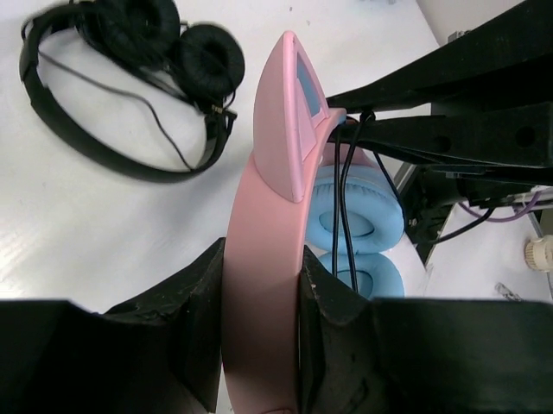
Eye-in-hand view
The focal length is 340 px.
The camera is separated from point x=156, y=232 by 294 millimeters.
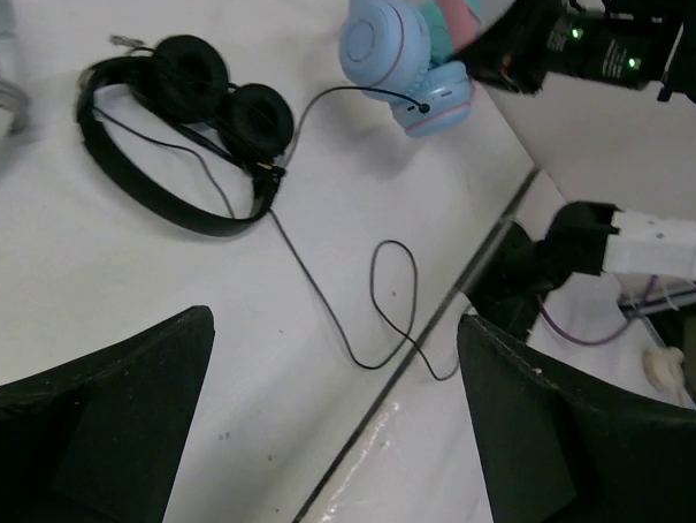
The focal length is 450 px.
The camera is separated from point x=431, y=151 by 621 millimeters.
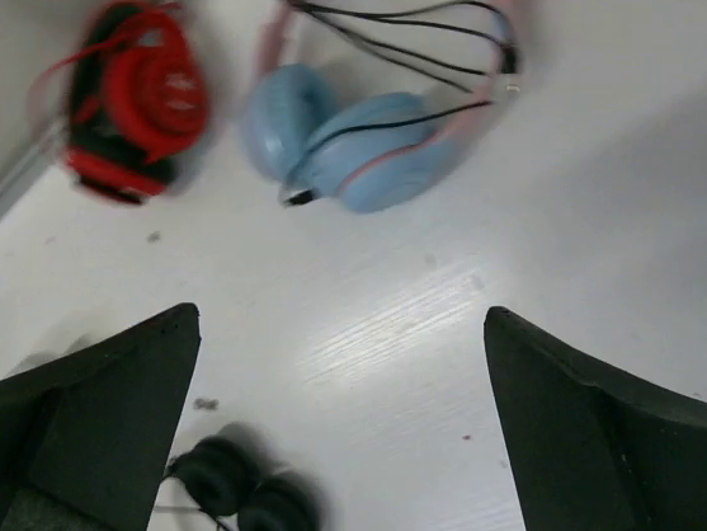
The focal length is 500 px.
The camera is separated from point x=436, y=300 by 364 millimeters.
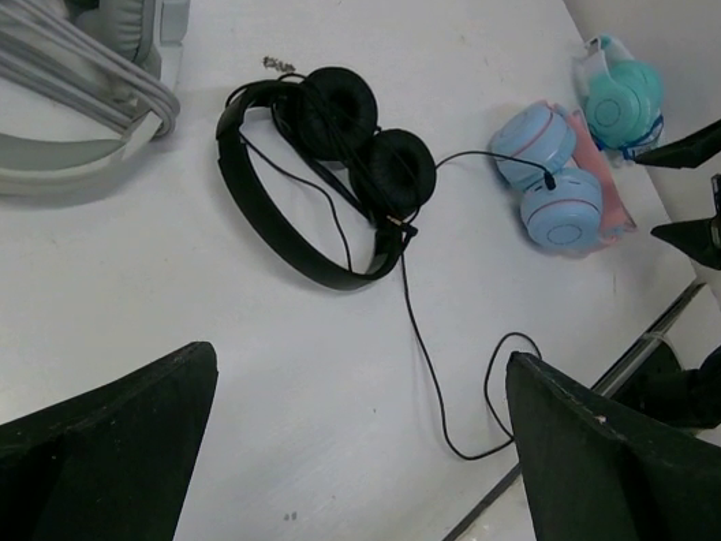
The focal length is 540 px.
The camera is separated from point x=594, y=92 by 686 millimeters.
